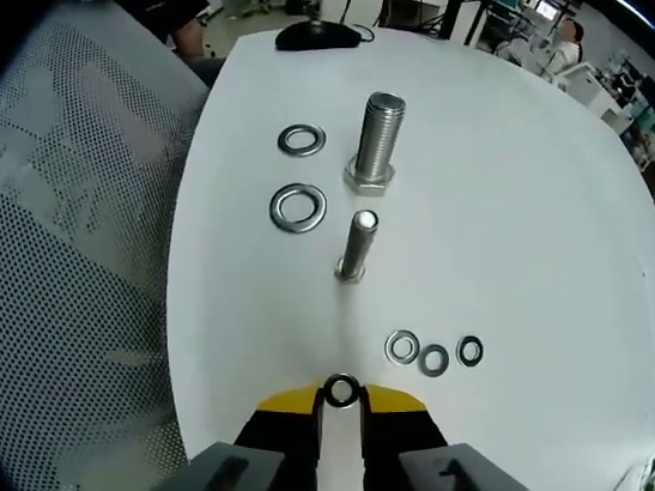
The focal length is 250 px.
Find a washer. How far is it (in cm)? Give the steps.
Position in the image: (297, 226)
Endpoints: (270, 208), (326, 208)
Apparent span = 326 - 270 = 56 px
Physical span ≈ 3.5 cm
Depth = focal length × physical span / apparent span = 250 × 3.5 / 56 = 15.6 cm
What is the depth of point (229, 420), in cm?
11.7
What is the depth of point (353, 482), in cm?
10.9
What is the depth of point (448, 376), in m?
0.13
